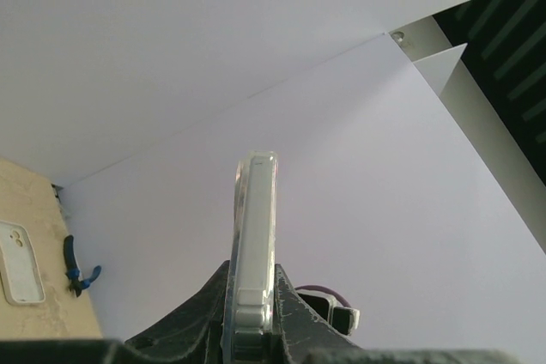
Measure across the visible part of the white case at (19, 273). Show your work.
True span: about 15.2 cm
Opposite edges: (6, 221), (27, 304)
Span in the image = sqrt((27 - 6)^2 + (304 - 221)^2) = 86 px
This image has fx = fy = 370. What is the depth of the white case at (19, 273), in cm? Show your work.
Distance = focal length * true span / span in the image = 370 * 15.2 / 86 = 65.4 cm
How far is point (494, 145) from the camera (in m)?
2.427
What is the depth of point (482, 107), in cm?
248.9
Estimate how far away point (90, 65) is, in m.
0.624
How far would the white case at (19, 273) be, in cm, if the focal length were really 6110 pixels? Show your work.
Distance = focal length * true span / span in the image = 6110 * 15.2 / 86 = 1079.9 cm
